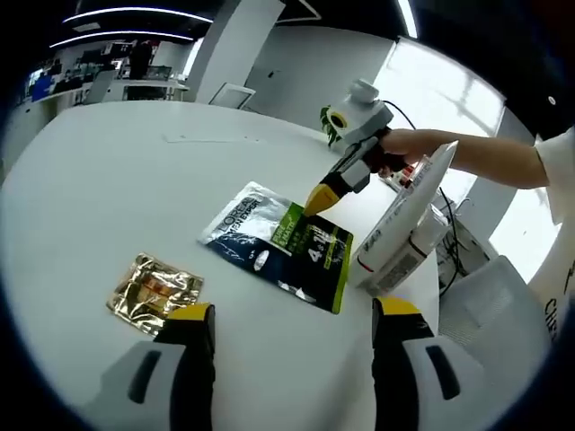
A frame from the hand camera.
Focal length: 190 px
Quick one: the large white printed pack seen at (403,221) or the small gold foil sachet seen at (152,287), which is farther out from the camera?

The large white printed pack is further away.

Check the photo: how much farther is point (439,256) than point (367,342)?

Approximately 1498 mm.

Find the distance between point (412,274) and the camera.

283 mm, roughly.

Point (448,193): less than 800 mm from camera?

No

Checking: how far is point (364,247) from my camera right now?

Its depth is about 192 mm.

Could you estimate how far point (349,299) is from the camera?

Roughly 185 mm.

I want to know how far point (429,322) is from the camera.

Its depth is about 192 mm.

